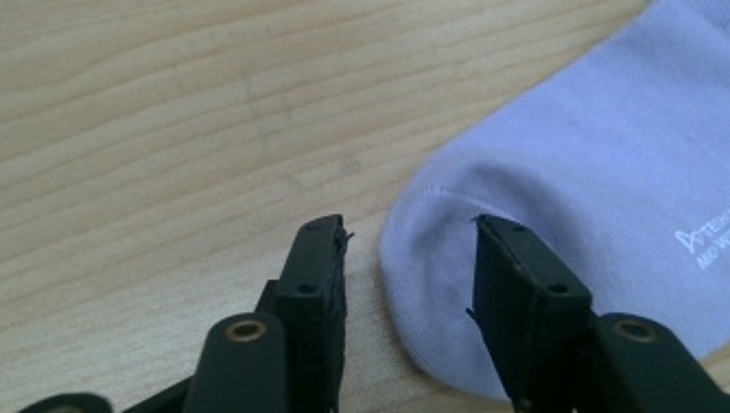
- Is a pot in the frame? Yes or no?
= no
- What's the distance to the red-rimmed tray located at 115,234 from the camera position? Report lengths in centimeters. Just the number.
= red-rimmed tray not visible
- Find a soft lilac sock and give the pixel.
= 608,162
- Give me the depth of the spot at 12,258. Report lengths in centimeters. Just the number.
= 11.6
